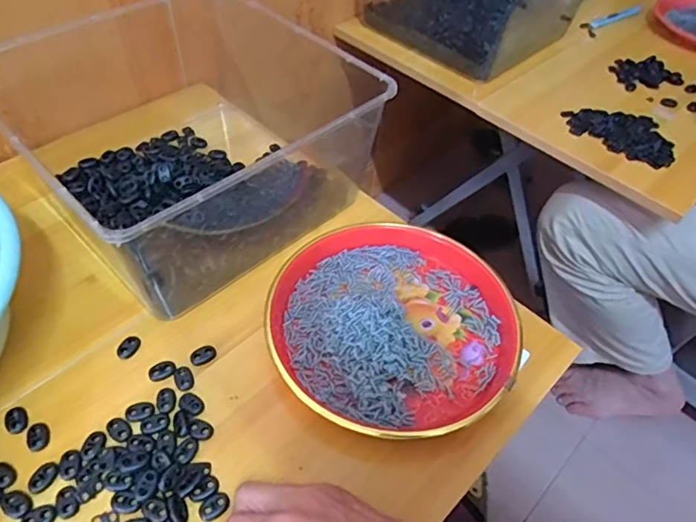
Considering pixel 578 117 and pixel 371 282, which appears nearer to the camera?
pixel 371 282

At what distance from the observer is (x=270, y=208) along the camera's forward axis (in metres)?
0.542

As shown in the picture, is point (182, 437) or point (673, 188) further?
point (673, 188)

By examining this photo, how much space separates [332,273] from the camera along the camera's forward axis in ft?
1.670

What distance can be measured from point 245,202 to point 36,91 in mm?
257

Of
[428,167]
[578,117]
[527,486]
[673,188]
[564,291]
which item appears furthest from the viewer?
[428,167]

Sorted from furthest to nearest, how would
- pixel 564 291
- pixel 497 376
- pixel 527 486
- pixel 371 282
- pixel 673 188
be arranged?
pixel 527 486, pixel 564 291, pixel 673 188, pixel 371 282, pixel 497 376

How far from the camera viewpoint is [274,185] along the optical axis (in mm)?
574

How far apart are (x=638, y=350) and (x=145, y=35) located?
801 mm

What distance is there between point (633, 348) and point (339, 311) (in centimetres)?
54.7

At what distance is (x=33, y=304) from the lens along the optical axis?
0.478 metres

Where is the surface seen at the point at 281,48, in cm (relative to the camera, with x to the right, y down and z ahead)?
(-9.6, -30.8, 76.4)

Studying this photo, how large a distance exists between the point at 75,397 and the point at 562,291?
0.650 m

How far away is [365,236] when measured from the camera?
53.2 centimetres

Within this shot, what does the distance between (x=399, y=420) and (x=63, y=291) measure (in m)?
0.326

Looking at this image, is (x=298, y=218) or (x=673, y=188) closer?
(x=298, y=218)

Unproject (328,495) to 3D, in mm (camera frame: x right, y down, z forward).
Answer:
(-12, 146, 328)

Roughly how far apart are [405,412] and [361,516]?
114mm

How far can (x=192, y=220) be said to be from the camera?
511 millimetres

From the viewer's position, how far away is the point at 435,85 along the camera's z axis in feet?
2.492

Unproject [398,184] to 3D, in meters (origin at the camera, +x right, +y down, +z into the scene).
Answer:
(0.115, -0.174, 1.197)

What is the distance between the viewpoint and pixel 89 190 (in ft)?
1.779

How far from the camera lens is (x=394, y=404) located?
426 millimetres
